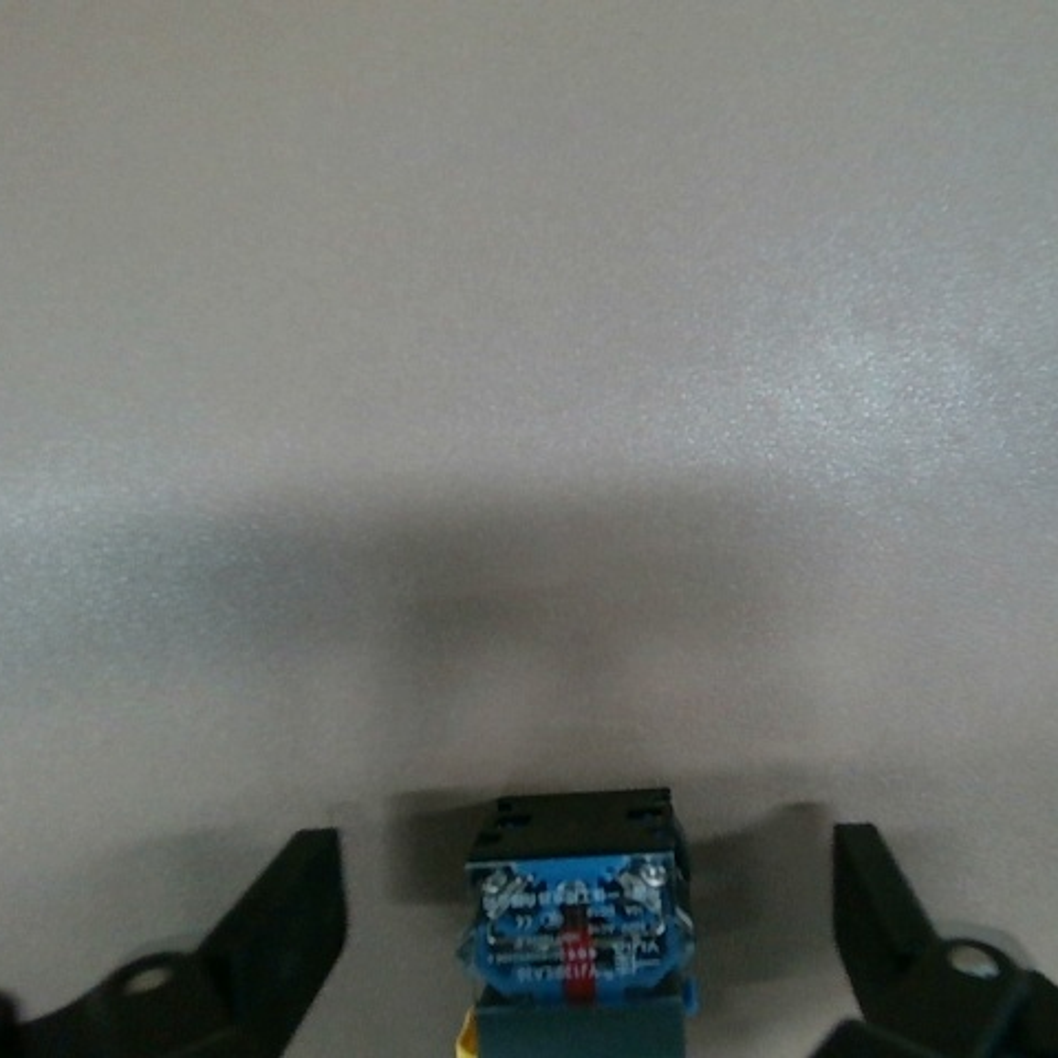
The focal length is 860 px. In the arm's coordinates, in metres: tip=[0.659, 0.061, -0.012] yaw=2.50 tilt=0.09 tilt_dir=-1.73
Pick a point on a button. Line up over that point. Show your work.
Button: at (571, 909)
Where the gripper would land: (588, 842)
Gap right in the image ≈ 0.001 m
Gap up in the image ≈ 0.003 m
Image right, in the arm's axes = (cos(yaw), sin(yaw)) = (cos(2.50), sin(2.50)) = (-0.801, 0.598)
Image up, in the arm's axes = (-sin(yaw), cos(yaw)) = (-0.598, -0.801)
Move = gap right × image right + gap up × image up = 0.001 × (-0.801, 0.598) + 0.003 × (-0.598, -0.801) = (-0.003, -0.002) m
New position = tip + move = (0.659, 0.061) + (-0.003, -0.002) = (0.656, 0.059) m
Distance to move = √((-0.003)² + (-0.002)²) = 0.004 m
Lined up before the move (within 0.02 m)? 0.004 < 0.02, so yes
